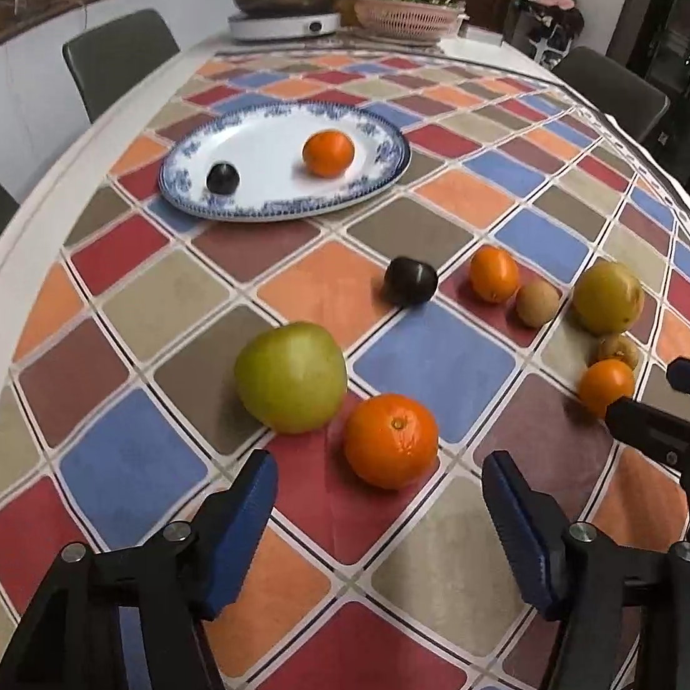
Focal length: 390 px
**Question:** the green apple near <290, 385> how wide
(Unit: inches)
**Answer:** Roughly 1.8 inches.

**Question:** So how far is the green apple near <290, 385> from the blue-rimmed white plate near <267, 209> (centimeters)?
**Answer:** They're about 15.0 centimeters apart.

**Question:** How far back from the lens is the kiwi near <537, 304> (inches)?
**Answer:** I'd estimate 8.2 inches.

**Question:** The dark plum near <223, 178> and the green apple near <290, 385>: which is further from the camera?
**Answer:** Probably the dark plum.

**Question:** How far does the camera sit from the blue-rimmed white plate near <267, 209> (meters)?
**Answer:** Roughly 0.235 meters from the viewpoint.

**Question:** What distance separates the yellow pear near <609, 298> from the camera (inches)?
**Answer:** 7.8 inches or so.

